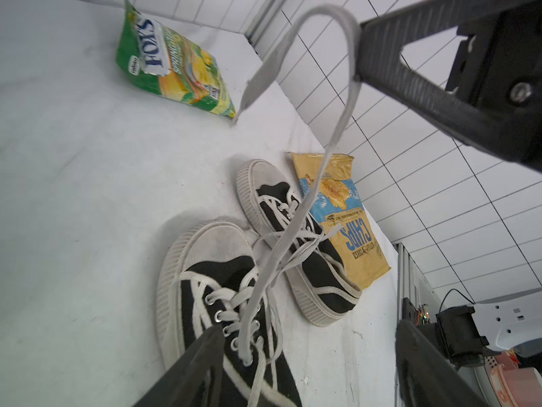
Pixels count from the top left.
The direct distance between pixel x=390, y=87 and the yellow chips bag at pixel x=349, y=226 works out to 404 mm.
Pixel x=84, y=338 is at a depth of 176 mm.
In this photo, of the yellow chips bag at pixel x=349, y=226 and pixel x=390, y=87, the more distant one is the yellow chips bag at pixel x=349, y=226.
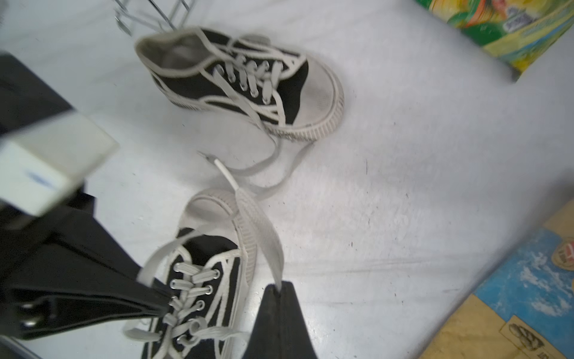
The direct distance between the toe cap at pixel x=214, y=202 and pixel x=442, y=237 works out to 251 mm.
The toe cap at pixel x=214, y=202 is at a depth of 219 mm.
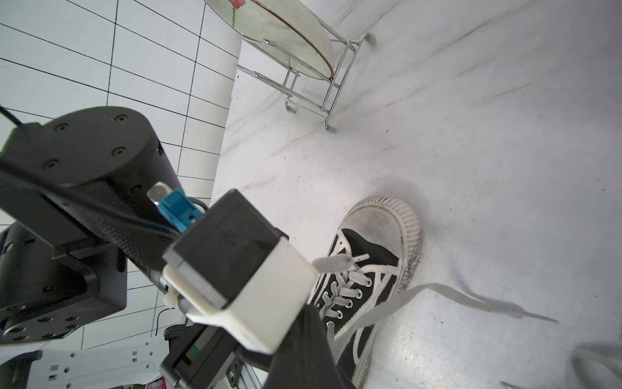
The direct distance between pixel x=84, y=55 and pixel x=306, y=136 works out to 504 mm.
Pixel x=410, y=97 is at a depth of 255 mm.
